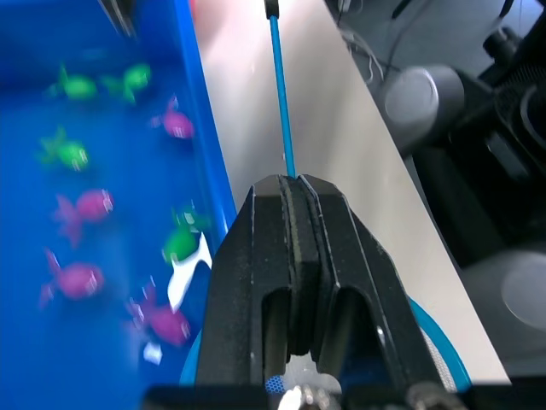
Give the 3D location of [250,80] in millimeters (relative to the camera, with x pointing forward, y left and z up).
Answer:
(296, 19, 108)

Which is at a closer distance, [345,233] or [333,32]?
[345,233]

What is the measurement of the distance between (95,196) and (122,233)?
3.3 cm

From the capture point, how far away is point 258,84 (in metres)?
0.29

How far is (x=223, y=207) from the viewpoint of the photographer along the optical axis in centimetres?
16.0

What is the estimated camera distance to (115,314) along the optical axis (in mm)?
198

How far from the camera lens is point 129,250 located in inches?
8.36

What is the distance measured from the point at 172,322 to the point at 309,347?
14.7 cm

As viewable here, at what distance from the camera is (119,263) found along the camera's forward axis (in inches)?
8.23

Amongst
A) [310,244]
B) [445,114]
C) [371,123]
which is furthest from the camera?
[445,114]

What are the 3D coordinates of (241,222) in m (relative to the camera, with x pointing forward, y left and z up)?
(0.069, 0.006, -0.004)

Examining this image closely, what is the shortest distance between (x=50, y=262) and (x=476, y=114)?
456 millimetres

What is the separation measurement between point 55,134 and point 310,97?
207 millimetres

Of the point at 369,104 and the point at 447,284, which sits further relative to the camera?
the point at 369,104

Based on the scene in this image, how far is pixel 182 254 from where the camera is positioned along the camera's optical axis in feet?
0.68

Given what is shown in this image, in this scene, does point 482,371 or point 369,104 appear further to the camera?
point 369,104

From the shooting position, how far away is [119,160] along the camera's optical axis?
9.38 inches

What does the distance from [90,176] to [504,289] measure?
1.263ft

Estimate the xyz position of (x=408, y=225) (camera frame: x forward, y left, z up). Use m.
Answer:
(0.255, -0.104, -0.016)

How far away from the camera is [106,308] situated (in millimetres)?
199

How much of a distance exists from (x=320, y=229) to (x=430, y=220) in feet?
0.73

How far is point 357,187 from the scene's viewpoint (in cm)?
26.9

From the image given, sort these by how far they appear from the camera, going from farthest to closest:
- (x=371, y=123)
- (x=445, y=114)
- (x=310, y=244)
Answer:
(x=445, y=114), (x=371, y=123), (x=310, y=244)
